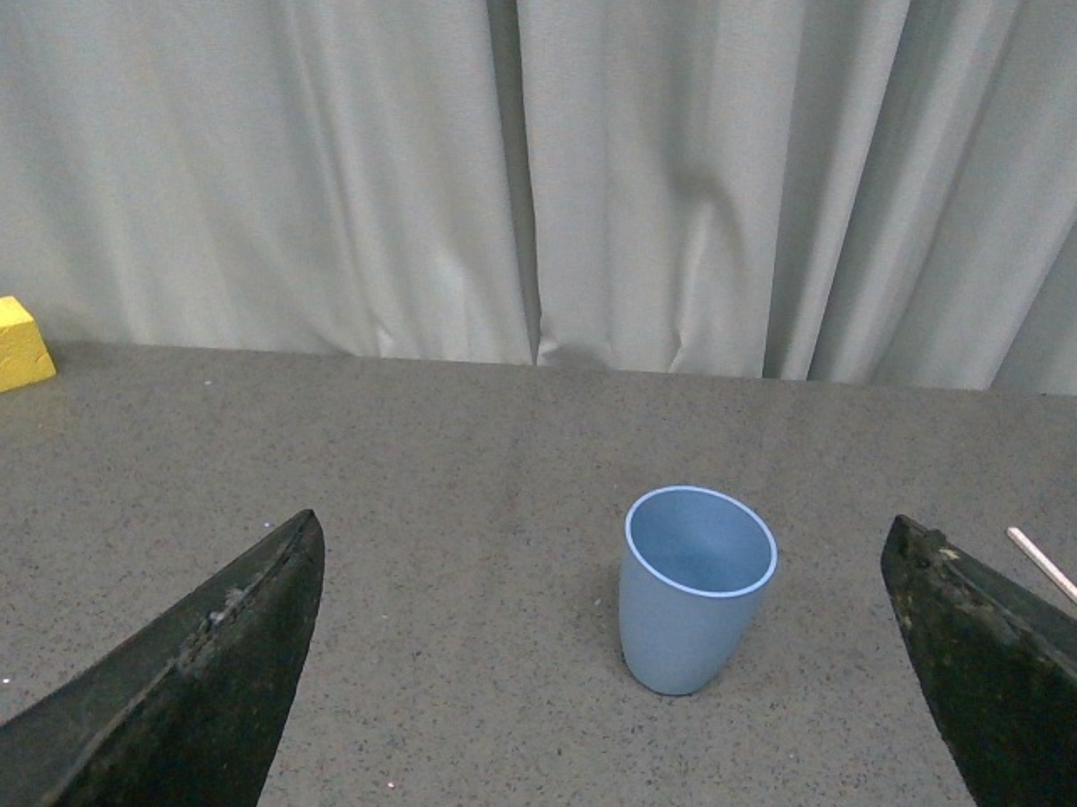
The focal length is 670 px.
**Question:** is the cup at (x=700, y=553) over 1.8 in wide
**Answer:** yes

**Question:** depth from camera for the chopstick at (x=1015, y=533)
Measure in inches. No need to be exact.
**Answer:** 21 in, roughly.

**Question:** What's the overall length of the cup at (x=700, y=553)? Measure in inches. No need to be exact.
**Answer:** Best guess, 5 in.

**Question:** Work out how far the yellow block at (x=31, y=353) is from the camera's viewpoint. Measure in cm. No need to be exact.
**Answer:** About 60 cm.

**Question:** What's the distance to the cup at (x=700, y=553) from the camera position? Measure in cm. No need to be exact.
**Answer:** That's 39 cm.

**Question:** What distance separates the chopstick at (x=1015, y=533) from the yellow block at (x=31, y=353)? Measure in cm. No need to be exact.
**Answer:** I'd say 86 cm.

